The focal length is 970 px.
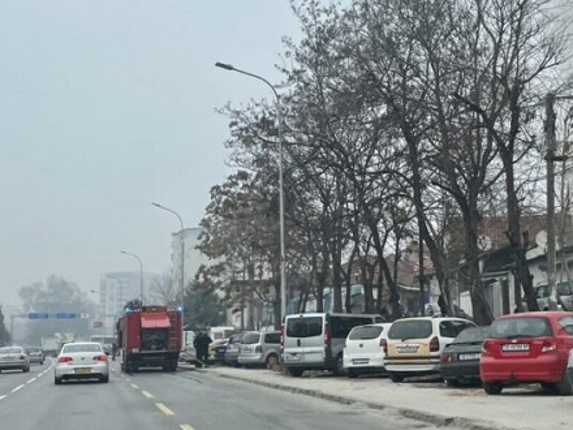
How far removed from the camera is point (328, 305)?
78.5 metres

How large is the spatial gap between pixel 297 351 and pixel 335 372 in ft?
4.82

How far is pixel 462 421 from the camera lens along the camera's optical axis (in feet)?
45.6

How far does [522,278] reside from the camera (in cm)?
2633

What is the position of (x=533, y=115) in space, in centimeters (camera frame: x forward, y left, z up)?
(2682, -692, 279)

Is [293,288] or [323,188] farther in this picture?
[293,288]

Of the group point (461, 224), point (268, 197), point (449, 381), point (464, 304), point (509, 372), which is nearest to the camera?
point (509, 372)

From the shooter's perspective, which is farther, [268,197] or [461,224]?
[268,197]

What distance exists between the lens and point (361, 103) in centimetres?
3021

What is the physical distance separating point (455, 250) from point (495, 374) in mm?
20237

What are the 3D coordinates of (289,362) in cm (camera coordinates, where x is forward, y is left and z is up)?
(3096, -12, -465)

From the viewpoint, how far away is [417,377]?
2585cm

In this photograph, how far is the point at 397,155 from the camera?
31465mm

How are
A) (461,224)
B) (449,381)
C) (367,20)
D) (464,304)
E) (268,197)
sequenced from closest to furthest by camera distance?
(449,381)
(367,20)
(461,224)
(268,197)
(464,304)

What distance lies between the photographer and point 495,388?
18699 millimetres

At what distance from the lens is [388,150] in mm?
33855

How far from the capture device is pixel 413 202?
31909 millimetres

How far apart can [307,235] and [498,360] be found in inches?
1030

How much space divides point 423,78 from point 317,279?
63.4 ft

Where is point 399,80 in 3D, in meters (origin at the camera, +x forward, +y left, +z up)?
(29.40, -3.43, 4.11)

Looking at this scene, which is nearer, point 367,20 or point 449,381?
point 449,381

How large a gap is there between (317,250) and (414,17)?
18.5m

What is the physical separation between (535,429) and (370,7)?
19.2 m
